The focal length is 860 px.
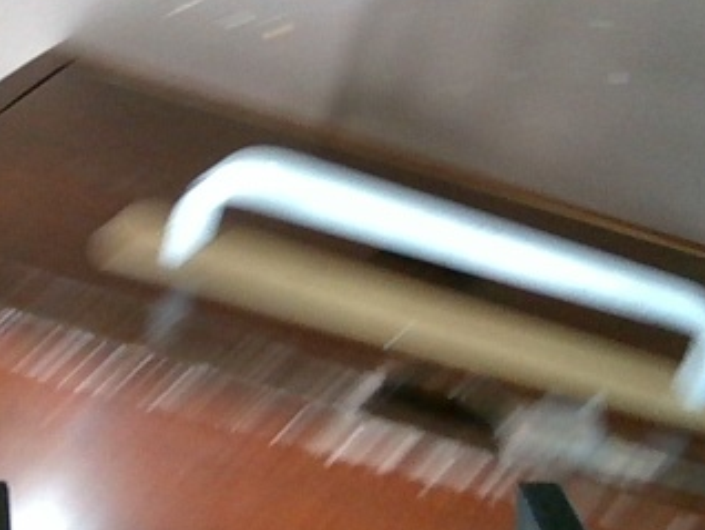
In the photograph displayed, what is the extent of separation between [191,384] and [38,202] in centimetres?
7.8

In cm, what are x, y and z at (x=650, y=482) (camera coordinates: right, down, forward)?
(7.3, 5.3, 21.7)

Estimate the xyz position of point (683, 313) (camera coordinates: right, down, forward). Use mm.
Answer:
(90, 13, 240)

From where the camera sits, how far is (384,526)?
214 mm

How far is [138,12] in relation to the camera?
0.365 metres

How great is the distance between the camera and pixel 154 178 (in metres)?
0.279

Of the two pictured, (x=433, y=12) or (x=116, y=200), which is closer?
(x=116, y=200)

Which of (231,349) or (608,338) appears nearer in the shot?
(231,349)

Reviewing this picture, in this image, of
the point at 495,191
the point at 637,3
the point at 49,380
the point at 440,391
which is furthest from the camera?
the point at 495,191

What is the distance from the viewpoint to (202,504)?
213mm

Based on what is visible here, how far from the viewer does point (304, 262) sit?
23.4cm

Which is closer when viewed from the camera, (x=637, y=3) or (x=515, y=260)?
(x=515, y=260)

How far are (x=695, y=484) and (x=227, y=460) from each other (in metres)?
0.116

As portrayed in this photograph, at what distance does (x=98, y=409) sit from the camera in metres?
0.202

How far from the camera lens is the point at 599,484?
21.4 centimetres

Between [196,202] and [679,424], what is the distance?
0.142 meters

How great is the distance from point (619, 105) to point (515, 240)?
6.95 inches

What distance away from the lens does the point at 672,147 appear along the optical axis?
0.387 metres

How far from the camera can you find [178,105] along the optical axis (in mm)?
359

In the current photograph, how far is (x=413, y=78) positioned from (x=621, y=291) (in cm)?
17.1

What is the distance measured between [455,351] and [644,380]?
5.4cm

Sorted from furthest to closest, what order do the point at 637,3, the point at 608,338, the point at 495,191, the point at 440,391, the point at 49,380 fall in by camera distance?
1. the point at 495,191
2. the point at 637,3
3. the point at 608,338
4. the point at 440,391
5. the point at 49,380

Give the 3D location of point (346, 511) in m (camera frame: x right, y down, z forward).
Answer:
(-0.002, 0.059, 0.212)
